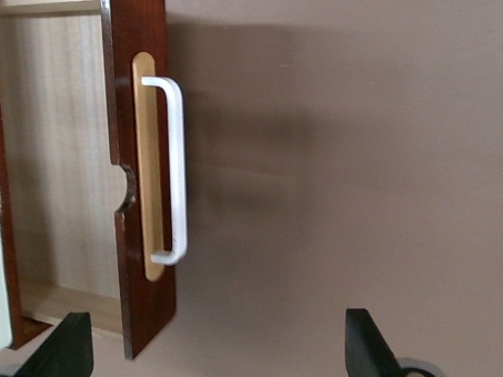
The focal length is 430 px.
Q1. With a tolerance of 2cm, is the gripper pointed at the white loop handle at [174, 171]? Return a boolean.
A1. False

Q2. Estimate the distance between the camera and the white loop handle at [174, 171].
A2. 37.1cm

